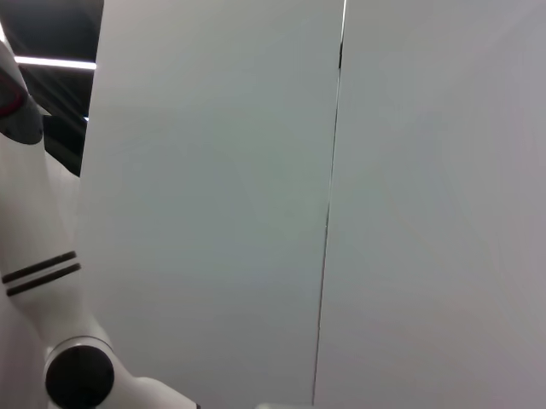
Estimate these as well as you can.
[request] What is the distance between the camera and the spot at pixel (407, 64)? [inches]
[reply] ~33.2 in
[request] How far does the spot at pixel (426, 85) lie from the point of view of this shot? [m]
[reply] ~0.840 m
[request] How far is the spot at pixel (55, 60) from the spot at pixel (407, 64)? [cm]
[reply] ~428.9 cm
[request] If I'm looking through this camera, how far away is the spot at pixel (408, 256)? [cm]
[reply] ~79.8 cm
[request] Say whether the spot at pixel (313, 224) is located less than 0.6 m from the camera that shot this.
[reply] no
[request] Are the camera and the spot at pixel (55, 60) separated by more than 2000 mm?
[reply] yes
